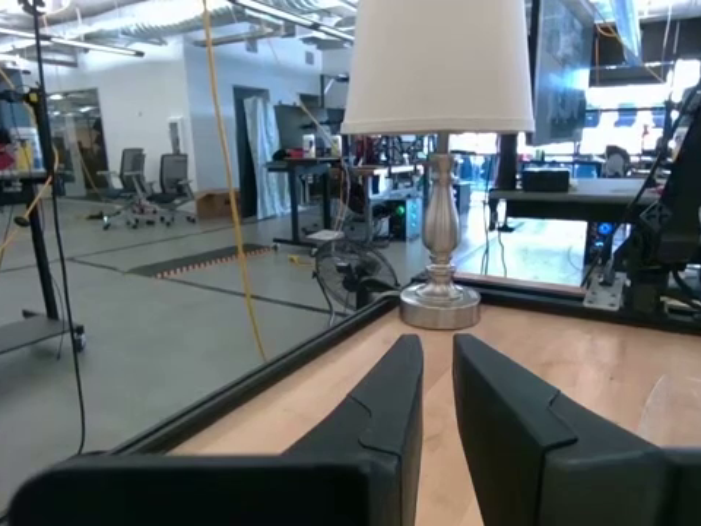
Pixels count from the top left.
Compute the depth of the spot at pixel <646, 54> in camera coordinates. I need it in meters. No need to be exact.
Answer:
4.4 m.
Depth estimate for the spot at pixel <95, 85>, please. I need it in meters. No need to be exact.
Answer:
5.7 m.
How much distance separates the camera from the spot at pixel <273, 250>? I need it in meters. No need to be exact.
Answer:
4.8 m.
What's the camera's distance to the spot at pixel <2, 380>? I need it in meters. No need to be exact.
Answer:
2.4 m.
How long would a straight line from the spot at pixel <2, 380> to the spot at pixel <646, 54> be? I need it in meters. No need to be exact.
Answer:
5.6 m.
